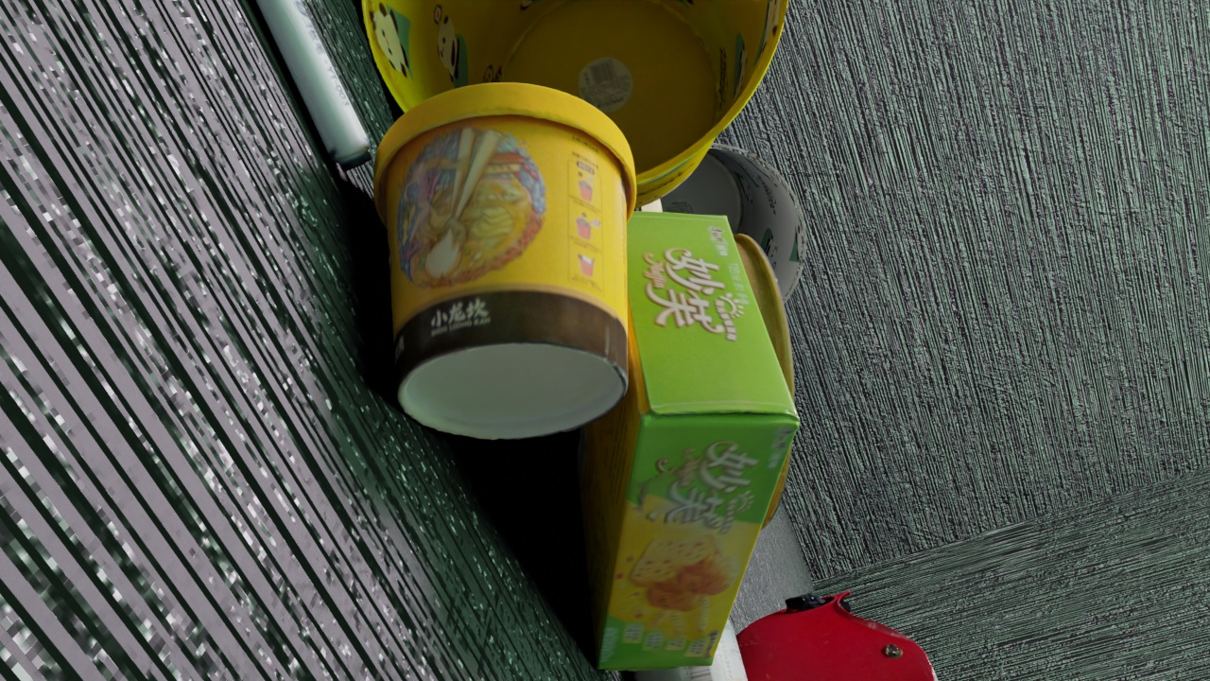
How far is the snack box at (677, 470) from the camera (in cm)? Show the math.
Edges: (723, 216), (625, 670)
True span ~ 25.2 cm
Span in the image = sqrt((723 - 625)**2 + (670 - 216)**2) = 464 px
Focal length ~ 870 px
Depth = focal length * true span / span in the image = 870 * 25.2 / 464 = 47.2 cm
